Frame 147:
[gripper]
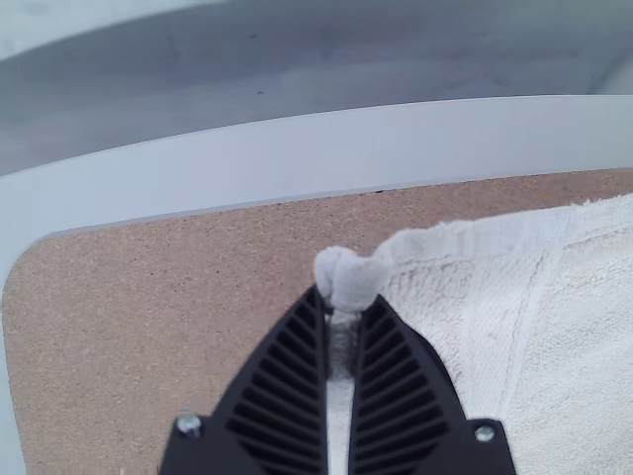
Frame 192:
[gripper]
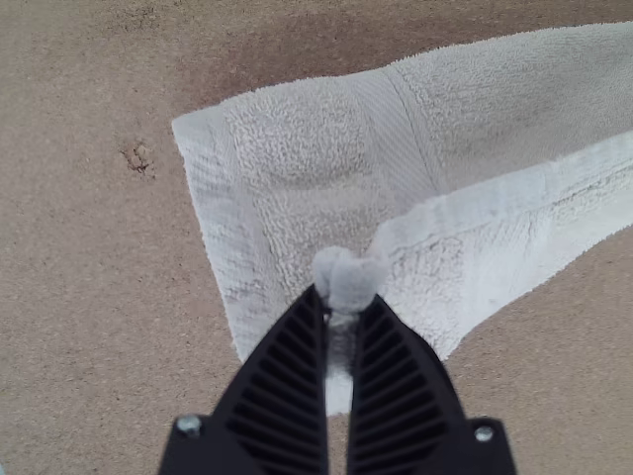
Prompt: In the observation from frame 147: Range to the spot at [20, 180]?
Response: ~26.7 cm

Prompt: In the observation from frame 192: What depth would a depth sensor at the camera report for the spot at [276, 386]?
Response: ~10.8 cm

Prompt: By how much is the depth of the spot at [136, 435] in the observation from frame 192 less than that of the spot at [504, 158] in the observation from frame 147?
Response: 7.7 cm

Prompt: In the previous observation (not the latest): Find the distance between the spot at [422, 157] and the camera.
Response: ~28.4 cm

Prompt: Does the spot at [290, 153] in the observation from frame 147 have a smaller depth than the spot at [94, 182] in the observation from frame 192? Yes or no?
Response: no

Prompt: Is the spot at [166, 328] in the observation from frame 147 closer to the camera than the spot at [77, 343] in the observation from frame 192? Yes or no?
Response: no

